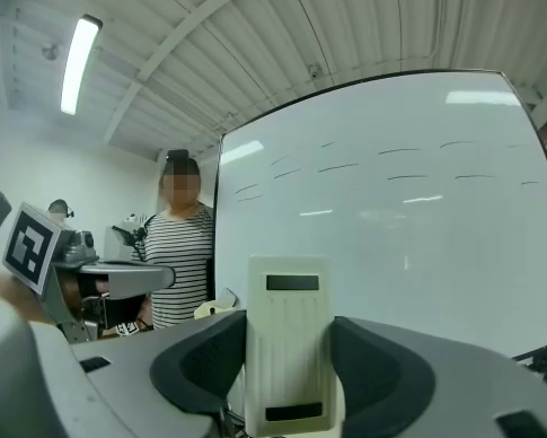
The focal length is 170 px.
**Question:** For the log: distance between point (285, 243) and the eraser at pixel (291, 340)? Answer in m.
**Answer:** 0.399m

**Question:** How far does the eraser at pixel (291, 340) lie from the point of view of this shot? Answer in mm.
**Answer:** 80mm

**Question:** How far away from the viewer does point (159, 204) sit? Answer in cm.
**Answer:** 246.6cm

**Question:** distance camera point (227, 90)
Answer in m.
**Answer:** 1.565m

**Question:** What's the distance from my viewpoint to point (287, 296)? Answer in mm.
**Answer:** 91mm

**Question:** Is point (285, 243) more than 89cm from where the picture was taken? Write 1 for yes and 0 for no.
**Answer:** 0

